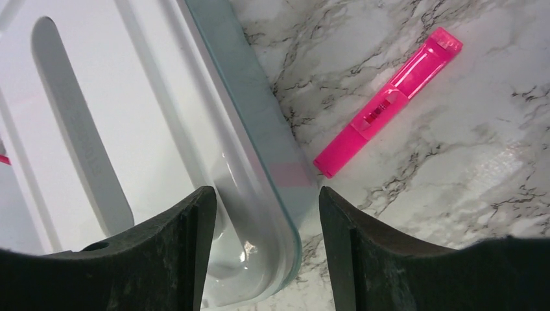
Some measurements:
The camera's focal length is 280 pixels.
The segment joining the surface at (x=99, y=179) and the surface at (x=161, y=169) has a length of 2.4 inches.
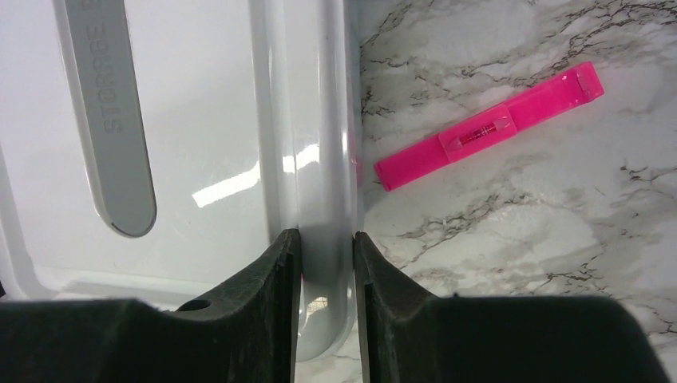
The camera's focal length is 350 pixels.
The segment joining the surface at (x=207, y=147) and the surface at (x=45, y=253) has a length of 5.0 inches.
